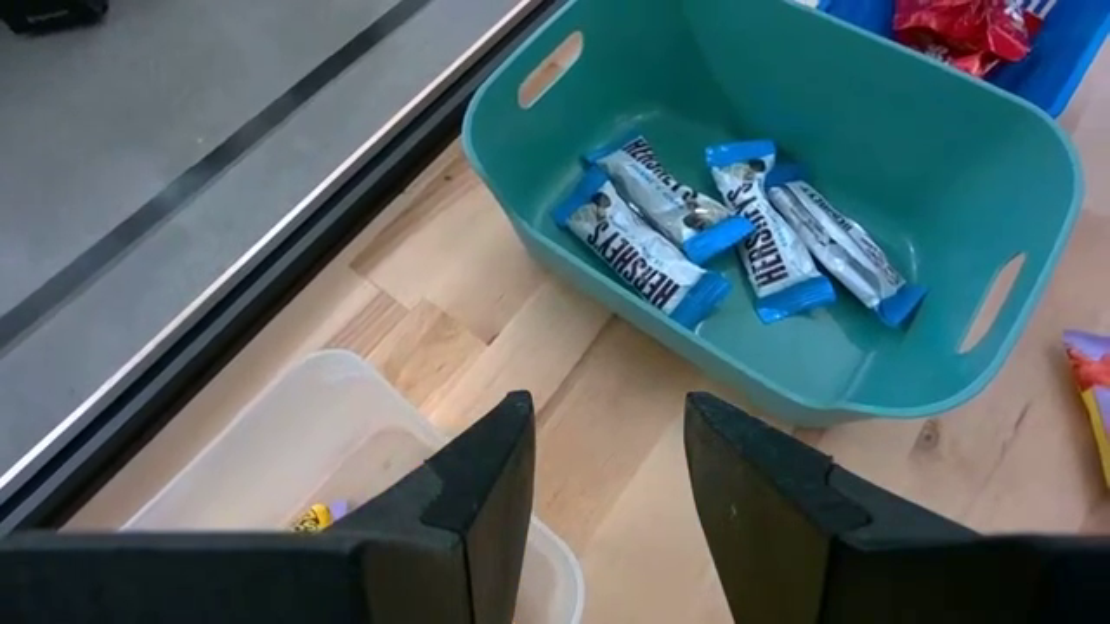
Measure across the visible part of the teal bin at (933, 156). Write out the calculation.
True size ≈ 20.5 cm
Edges: (491, 75), (1027, 316)
Size in pixels = √((1027 - 491)² + (316 - 75)²) = 588 px
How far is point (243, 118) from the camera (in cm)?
146.4
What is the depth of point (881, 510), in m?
0.062
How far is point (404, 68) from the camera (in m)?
1.506
